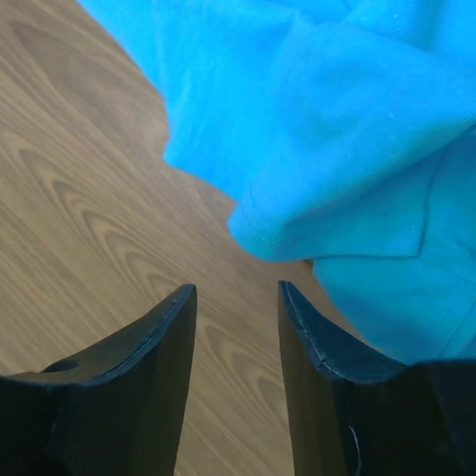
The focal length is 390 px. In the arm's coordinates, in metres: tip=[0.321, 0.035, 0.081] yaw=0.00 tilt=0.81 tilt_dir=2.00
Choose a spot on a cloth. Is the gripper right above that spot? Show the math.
Cloth: pixel (383, 136)
Spot straight below the gripper: (283, 262)
Offset right in the picture ≈ 0.052 m
Offset up in the picture ≈ 0.054 m
Picture right, in the arm's axes = (cos(yaw), sin(yaw)) = (cos(0.00), sin(0.00)) = (1.000, 0.000)
Picture up, in the arm's axes = (-sin(yaw), cos(yaw)) = (0.000, 1.000)
Move = offset right * picture right + offset up * picture up = 0.052 * (1.000, 0.000) + 0.054 * (0.000, 1.000) = (0.052, 0.054) m
New position = tip + move = (0.321, 0.035) + (0.052, 0.054) = (0.373, 0.089) m
Distance to move = sqrt(0.052^2 + 0.054^2) = 0.075 m
Lined up (within 0.02 m)? 0.075 >= 0.02, so no
